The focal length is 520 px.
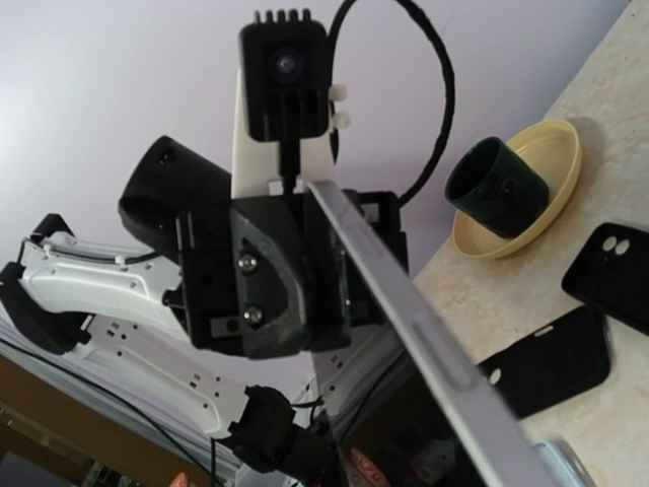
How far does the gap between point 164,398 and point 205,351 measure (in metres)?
0.30

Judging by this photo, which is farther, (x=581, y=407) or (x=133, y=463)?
(x=133, y=463)

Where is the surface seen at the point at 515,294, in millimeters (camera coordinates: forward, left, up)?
(513, -202, -52)

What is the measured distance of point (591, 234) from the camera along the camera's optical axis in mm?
445

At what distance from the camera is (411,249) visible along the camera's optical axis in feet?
2.59

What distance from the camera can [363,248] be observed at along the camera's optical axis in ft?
0.35

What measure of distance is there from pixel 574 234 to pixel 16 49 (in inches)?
29.83

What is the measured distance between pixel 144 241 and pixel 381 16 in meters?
0.50

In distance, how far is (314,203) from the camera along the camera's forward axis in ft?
0.48

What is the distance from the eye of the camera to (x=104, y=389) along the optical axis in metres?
0.80

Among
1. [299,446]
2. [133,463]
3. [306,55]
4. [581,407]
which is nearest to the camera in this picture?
[306,55]

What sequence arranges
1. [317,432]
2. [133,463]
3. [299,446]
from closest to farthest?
[299,446] < [317,432] < [133,463]

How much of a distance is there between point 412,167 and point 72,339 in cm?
50.8

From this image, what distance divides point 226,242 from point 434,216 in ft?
1.95

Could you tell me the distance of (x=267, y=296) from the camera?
20.2cm

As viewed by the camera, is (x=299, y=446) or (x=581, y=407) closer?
(x=581, y=407)

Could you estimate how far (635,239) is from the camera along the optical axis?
1.312ft

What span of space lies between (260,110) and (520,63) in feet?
2.03

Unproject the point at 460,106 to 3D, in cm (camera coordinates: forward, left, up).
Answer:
(71.4, -20.3, 19.7)

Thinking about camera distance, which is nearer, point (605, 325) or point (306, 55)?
point (306, 55)

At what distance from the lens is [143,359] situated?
516 millimetres

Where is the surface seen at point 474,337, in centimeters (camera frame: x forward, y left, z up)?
(53.3, -16.4, -9.9)

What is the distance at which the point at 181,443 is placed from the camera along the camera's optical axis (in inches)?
33.68
